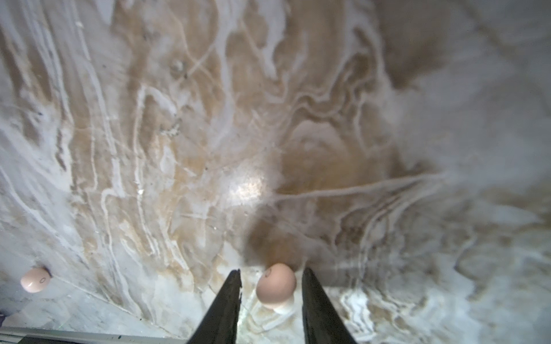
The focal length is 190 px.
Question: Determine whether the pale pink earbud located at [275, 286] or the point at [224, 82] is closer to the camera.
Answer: The point at [224, 82].

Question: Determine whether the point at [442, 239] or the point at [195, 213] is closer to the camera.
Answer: The point at [442, 239].

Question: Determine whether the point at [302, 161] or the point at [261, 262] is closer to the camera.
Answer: The point at [302, 161].

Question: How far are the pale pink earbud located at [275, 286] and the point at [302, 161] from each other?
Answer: 2.2 inches.

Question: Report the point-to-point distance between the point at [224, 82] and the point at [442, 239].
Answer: 3.6 inches.

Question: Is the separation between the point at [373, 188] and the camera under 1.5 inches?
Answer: Nope.

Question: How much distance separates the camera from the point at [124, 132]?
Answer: 3.3 inches.

